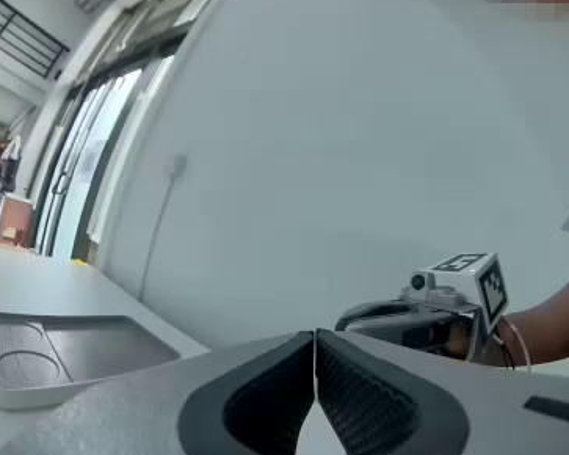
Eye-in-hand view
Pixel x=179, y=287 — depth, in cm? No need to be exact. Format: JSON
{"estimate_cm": 79}
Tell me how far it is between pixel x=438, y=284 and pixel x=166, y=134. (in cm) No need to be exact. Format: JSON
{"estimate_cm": 115}
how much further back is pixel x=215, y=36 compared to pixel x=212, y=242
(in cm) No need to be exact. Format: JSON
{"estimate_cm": 28}
